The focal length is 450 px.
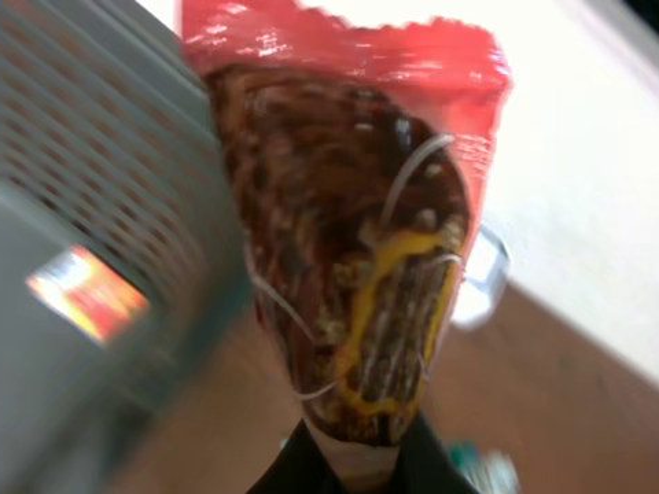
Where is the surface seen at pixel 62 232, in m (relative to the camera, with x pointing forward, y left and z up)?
(0.428, 0.248, 0.013)

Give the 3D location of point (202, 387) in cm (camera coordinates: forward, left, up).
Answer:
(45.7, 12.7, -14.2)

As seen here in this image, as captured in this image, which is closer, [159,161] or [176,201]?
[159,161]

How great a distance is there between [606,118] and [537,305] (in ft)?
1.214

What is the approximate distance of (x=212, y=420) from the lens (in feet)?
1.467

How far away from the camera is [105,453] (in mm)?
384

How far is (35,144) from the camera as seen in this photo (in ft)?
1.208

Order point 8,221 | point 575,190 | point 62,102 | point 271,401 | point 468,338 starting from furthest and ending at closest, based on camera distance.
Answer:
point 468,338 → point 575,190 → point 271,401 → point 8,221 → point 62,102

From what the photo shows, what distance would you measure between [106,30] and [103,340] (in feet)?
0.836

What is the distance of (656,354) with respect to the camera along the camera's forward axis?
0.760 m

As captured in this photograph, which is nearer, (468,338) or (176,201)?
(176,201)

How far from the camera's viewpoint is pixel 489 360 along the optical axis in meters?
0.656

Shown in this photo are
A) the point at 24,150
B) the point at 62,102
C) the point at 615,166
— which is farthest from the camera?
the point at 615,166

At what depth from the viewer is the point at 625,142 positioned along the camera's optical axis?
515mm

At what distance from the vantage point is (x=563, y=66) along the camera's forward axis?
48.0 cm

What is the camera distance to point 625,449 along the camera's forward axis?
706mm

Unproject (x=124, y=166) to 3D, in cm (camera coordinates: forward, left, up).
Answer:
(34.4, 15.4, 6.0)

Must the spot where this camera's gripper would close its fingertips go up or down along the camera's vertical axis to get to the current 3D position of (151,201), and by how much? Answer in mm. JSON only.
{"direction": "up", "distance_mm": 70}

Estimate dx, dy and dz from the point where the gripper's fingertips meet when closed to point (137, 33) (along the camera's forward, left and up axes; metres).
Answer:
(0.175, 0.118, 0.161)

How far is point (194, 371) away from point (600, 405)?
0.671 metres

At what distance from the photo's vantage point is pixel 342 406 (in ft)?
0.221

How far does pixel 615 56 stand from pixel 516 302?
0.417m

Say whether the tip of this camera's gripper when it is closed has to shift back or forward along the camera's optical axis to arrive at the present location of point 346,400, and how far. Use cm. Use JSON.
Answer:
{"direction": "back", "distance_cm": 2.8}

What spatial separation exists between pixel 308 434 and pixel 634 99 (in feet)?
1.868

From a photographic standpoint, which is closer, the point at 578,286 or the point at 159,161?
the point at 159,161

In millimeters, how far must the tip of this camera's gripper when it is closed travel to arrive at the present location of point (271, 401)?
414

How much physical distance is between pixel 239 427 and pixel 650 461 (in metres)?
0.716
